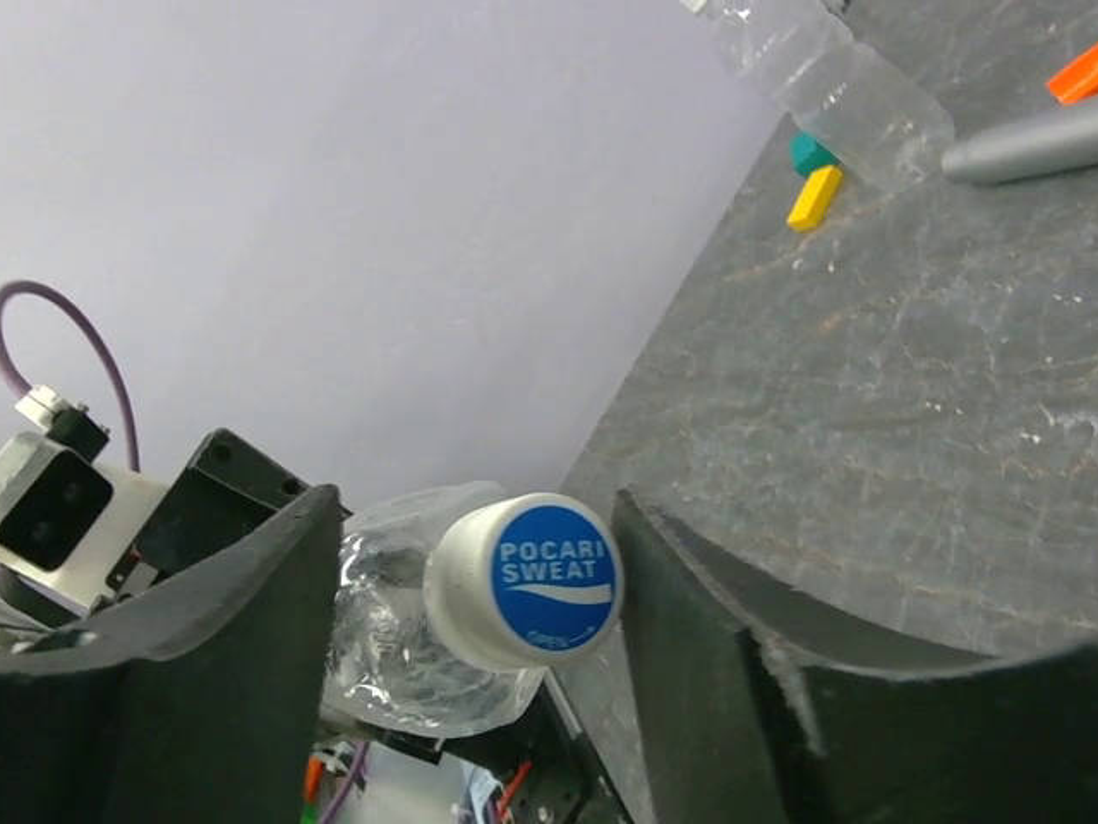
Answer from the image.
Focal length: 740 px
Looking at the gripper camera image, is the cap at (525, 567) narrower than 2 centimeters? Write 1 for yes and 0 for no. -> 0
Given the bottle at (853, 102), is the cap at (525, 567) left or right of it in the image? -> left
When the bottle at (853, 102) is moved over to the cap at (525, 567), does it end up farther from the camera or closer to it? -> closer
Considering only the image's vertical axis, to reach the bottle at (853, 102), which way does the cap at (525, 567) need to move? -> up
